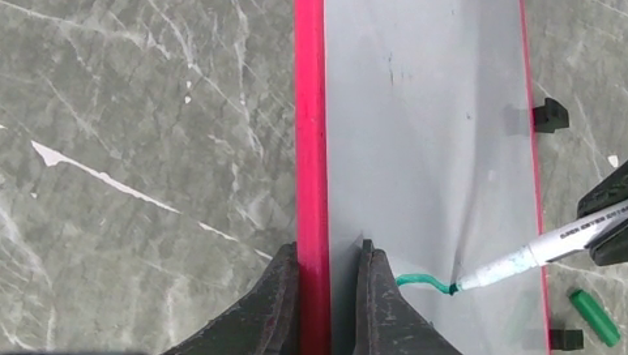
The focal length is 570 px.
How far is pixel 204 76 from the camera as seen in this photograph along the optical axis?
0.38 m

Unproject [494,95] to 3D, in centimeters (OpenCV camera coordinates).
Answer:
(9.5, -4.3, 29.2)

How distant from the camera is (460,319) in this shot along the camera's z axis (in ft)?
0.69

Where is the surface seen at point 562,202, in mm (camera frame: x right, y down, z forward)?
(176, 18, 387)

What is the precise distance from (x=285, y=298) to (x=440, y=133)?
0.12 m

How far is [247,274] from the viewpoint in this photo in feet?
1.18

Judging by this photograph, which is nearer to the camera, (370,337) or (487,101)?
(370,337)

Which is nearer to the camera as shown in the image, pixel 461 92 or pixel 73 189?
pixel 461 92

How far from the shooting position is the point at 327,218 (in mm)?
130

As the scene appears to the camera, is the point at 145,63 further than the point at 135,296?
Yes

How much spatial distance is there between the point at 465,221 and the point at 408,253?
63 mm

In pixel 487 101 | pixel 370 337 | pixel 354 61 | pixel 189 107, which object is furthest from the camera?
pixel 189 107

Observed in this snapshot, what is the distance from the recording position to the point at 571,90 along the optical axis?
15.93 inches

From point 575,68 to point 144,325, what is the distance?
349 mm

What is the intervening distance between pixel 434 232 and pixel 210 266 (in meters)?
0.20

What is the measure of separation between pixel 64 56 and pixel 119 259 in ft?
0.45

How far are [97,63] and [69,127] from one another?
0.150 ft

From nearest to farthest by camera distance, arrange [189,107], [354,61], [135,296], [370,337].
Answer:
[370,337] < [354,61] < [135,296] < [189,107]

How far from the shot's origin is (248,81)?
0.39m

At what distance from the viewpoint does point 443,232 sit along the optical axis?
0.20 meters

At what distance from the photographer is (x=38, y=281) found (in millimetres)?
351

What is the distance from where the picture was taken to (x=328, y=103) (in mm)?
138

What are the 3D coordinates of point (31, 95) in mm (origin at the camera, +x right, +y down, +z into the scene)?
(-178, -51, 373)
